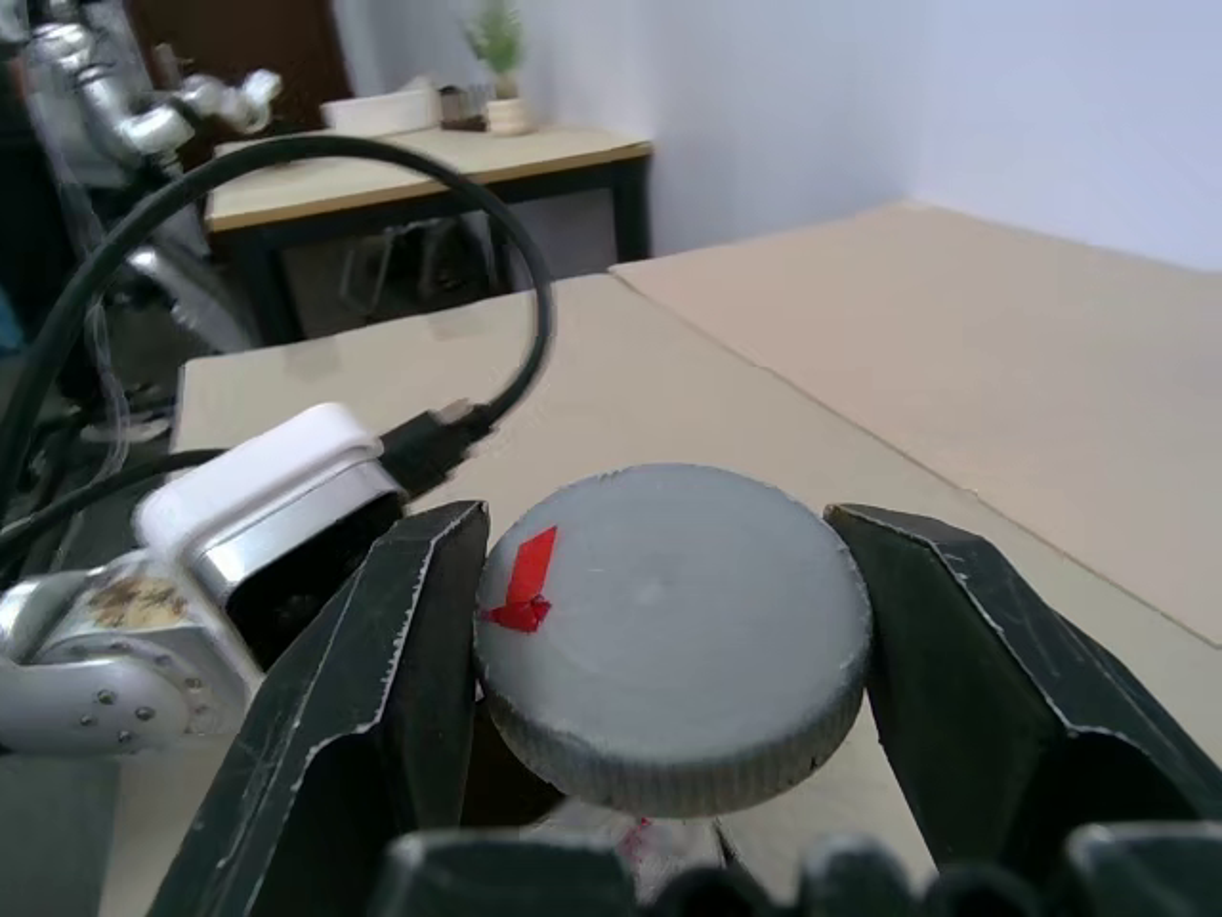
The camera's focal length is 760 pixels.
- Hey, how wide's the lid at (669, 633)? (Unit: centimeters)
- 4.4 cm
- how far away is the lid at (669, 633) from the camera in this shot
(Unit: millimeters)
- 83 mm
